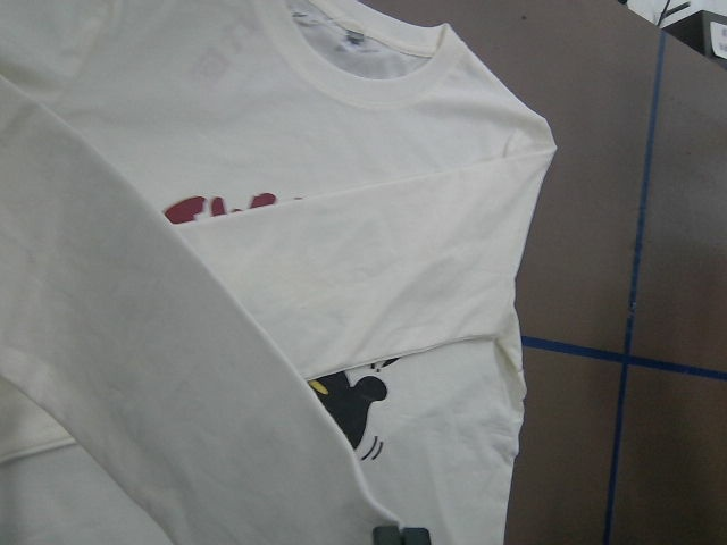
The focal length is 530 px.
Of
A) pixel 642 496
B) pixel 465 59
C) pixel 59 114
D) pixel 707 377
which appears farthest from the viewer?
pixel 707 377

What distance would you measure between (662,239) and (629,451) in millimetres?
250

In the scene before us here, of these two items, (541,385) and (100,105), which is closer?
(100,105)

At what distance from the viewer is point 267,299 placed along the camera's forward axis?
0.40 m

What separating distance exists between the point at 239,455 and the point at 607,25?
2.037 feet

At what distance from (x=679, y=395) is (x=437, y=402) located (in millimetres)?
353

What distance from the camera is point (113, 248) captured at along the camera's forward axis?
21.7 centimetres

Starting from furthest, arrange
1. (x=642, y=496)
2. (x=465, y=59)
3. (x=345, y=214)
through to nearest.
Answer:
(x=642, y=496), (x=465, y=59), (x=345, y=214)

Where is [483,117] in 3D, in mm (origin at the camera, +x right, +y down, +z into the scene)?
(115, -153, 510)

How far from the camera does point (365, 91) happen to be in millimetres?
451

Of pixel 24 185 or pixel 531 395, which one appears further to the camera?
pixel 531 395

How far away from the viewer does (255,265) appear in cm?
40.0

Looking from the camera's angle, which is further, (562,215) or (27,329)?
(562,215)

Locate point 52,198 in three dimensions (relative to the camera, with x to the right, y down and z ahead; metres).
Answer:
(-0.133, -0.033, 0.225)

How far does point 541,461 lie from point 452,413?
0.13 meters

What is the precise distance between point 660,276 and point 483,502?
345mm

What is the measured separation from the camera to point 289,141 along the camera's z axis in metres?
0.42

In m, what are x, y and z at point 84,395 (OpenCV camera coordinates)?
(-0.115, 0.049, 0.217)

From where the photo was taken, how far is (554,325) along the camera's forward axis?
0.54m

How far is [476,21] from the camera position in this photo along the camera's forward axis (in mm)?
511

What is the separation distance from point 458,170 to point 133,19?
29.0 cm

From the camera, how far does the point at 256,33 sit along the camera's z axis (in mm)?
409

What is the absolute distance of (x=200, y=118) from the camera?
38.7 cm
